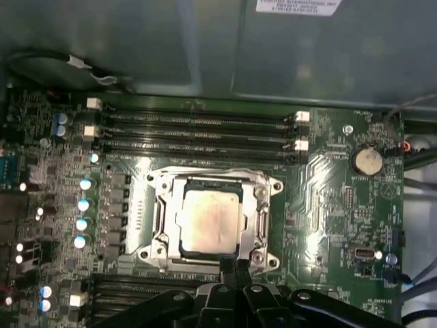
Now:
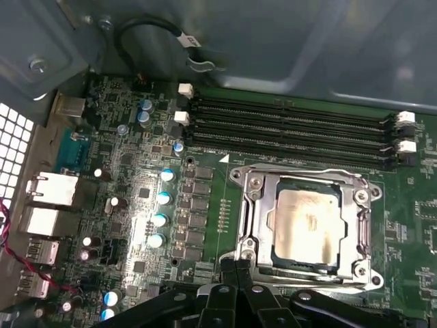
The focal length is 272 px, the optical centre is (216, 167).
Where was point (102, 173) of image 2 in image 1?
[27, 187]
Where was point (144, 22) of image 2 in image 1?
[27, 56]
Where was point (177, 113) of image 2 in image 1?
[86, 127]
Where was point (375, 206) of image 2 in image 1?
[276, 199]
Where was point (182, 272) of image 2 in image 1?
[108, 265]
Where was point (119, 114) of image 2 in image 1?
[41, 127]
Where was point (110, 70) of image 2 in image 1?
[27, 85]
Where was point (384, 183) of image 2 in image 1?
[287, 177]
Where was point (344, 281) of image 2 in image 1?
hidden
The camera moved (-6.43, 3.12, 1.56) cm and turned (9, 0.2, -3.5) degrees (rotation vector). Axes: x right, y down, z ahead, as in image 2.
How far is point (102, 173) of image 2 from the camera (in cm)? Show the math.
Same point in image 1: (27, 187)
Lens distortion: small
Without the rotation = (27, 187) rotated by (-9, -0.2, 3.5) degrees = (19, 219)
Disparity in x = 19 − 102 = -83 px
Pixels from centre = 19 − 216 = -197 px
Depth = (focal length × move right − pixels from centre × move ahead) / disparity = (272 × (-6.43) − (-197) × 1.56) / (-83) = (-1748.96 − (-307.32)) / (-83) = -1441.64 / (-83) = 17.4 cm
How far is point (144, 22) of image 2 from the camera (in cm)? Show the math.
Same point in image 1: (27, 56)
Lens distortion: small
Without the rotation = (27, 56) rotated by (-9, -0.2, 3.5) degrees = (41, 92)
Disparity in x = 41 − 144 = -103 px
Pixels from centre = 41 − 216 = -175 px
Depth = (focal length × move right − pixels from centre × move ahead) / disparity = (272 × (-6.43) − (-175) × 1.56) / (-103) = (-1748.96 − (-273)) / (-103) = -1475.96 / (-103) = 14.3 cm
